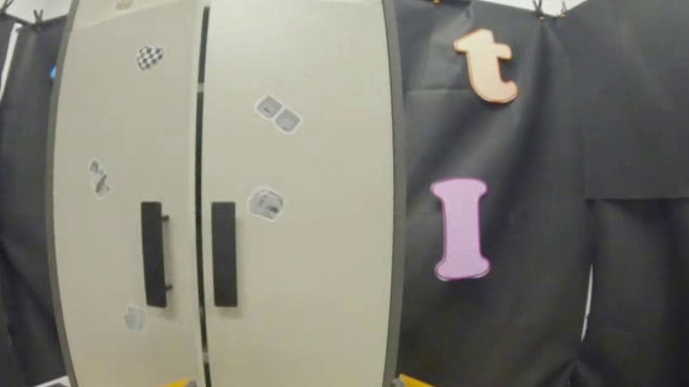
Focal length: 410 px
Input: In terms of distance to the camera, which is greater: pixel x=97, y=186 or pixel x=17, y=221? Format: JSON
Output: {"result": "pixel x=17, y=221"}
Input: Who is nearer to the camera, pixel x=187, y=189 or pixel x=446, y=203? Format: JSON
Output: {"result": "pixel x=187, y=189"}
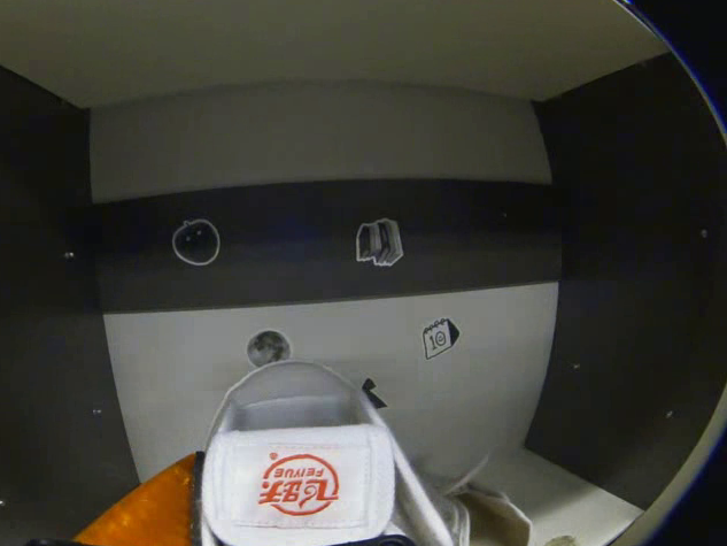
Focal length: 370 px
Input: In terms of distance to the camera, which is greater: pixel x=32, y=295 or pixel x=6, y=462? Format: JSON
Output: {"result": "pixel x=32, y=295"}
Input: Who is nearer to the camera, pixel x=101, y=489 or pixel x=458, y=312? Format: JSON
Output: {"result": "pixel x=101, y=489"}
